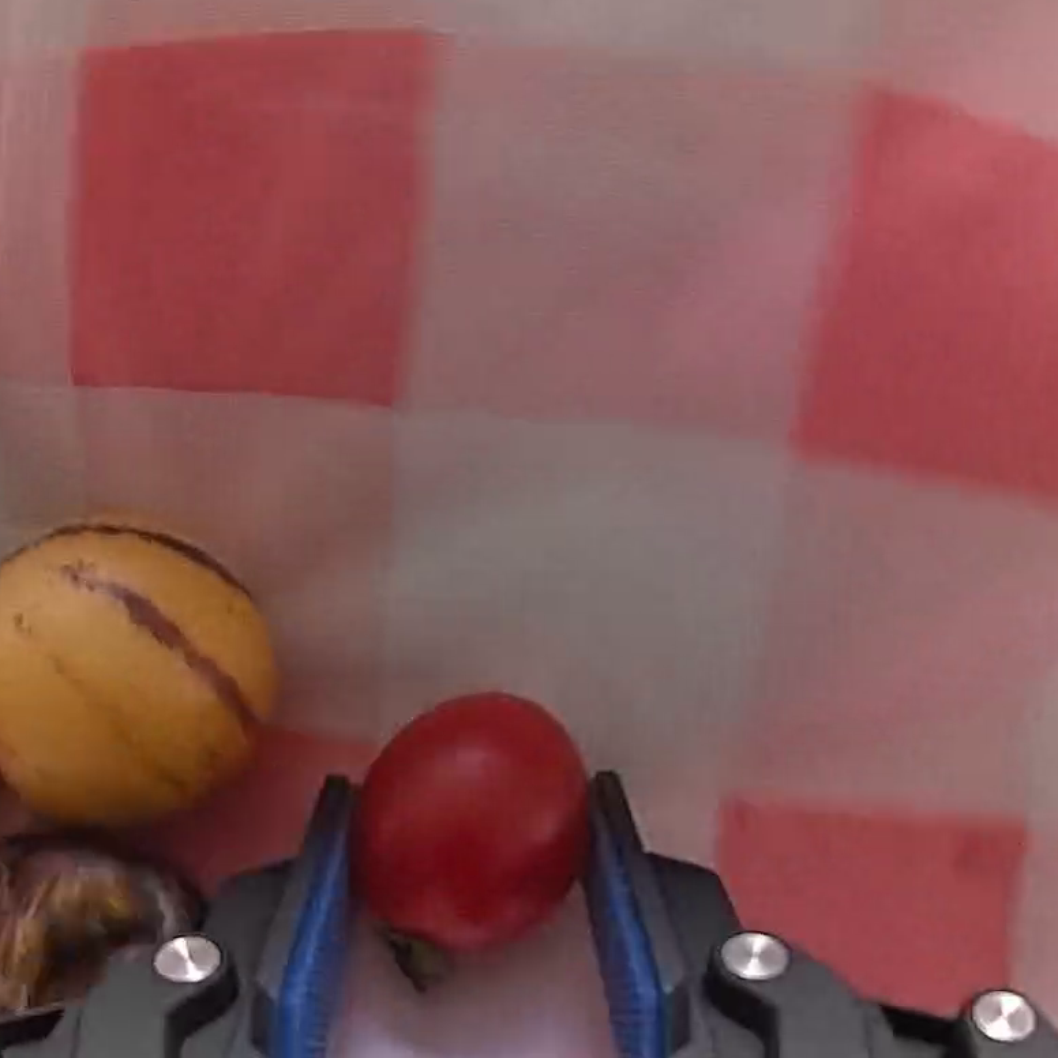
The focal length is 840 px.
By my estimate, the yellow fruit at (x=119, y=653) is 94 mm from the camera.
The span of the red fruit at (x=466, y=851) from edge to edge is 29 mm.
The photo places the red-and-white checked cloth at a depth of 96 mm.
